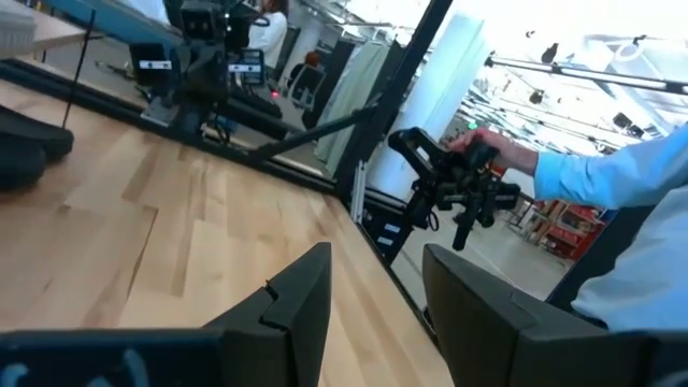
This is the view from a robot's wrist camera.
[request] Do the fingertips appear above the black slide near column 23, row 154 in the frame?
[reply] No.
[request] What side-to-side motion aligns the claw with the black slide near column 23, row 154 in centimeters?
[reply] 33.4 centimetres to the left to line up with the black slide near column 23, row 154.
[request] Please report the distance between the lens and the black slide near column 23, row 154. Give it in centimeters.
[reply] Estimated at 34.4 centimetres.
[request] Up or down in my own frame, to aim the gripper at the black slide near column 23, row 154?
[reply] In the end effector's frame, pointing straight at the black slide near column 23, row 154 requires the gripper to move down.
